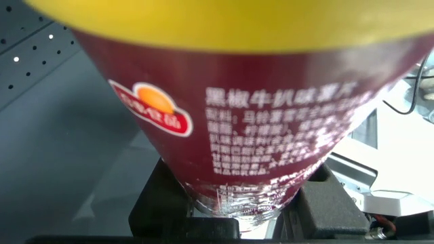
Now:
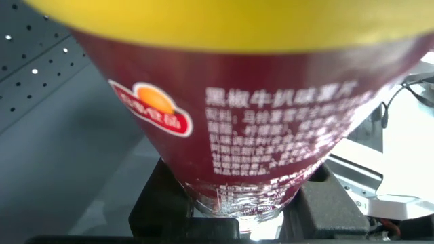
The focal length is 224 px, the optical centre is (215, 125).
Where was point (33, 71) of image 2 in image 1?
[15, 59]
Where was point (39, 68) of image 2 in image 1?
[21, 55]
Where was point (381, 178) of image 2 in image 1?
[375, 174]
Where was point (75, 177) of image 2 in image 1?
[64, 174]
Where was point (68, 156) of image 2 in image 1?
[56, 152]
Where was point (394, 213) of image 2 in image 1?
[388, 209]
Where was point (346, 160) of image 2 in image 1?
[342, 156]
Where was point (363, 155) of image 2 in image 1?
[358, 151]
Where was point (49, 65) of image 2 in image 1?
[32, 52]
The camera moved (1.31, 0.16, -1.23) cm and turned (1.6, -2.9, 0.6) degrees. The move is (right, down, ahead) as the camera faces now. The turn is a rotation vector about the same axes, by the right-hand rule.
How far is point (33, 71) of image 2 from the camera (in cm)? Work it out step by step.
In image 1: (15, 59)
Lens distortion: small
With the camera's turn undone = (15, 59) rotated by (-1.6, 2.9, -0.6) degrees = (35, 70)
Disparity in x = 35 - 33 = 2 px, too small to triangulate
Depth by eye ≈ 27.9 cm
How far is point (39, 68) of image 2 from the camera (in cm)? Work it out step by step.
In image 1: (21, 55)
Lens distortion: small
With the camera's turn undone = (21, 55) rotated by (-1.6, 2.9, -0.6) degrees = (41, 66)
Disparity in x = 41 - 39 = 2 px, too small to triangulate
Depth by eye ≈ 28.4 cm
